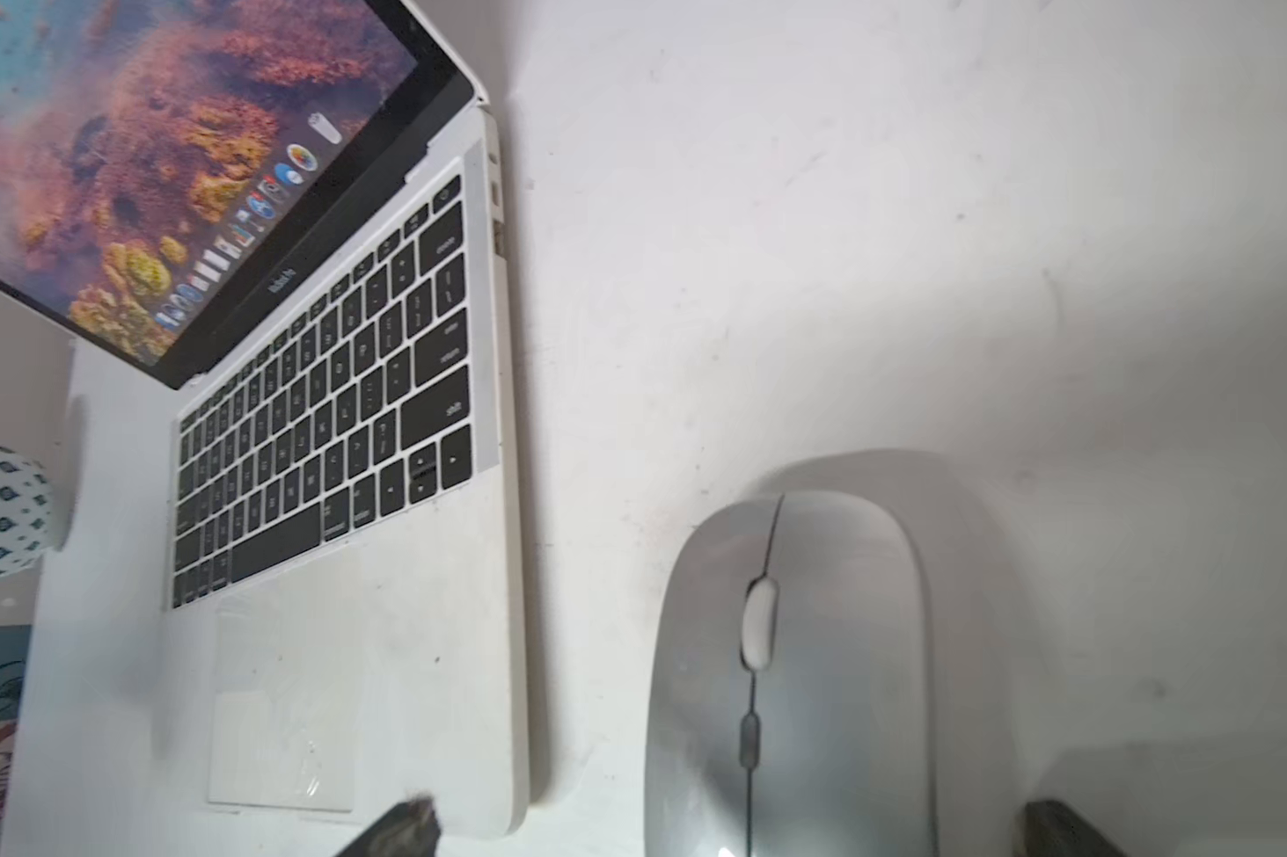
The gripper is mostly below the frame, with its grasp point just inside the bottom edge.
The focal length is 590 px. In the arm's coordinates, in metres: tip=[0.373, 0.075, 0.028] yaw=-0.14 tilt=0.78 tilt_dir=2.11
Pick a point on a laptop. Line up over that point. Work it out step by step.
Laptop: pixel (198, 156)
Spot straight below the gripper: (733, 832)
Gap right in the image ≈ -0.235 m
Gap up in the image ≈ 0.184 m
Image right, in the arm's axes = (cos(yaw), sin(yaw)) = (cos(-0.14), sin(-0.14)) = (0.990, -0.140)
Image up, in the arm's axes = (-sin(yaw), cos(yaw)) = (0.140, 0.990)
Move = gap right × image right + gap up × image up = -0.235 × (0.990, -0.140) + 0.184 × (0.140, 0.990) = (-0.207, 0.215) m
Goal = tip + move = (0.373, 0.075) + (-0.207, 0.215) = (0.166, 0.290) m
Distance to move = √((-0.207)² + 0.215²) = 0.298 m
Lined up before the move (within 0.02 m)? 0.298 ≥ 0.02, so no
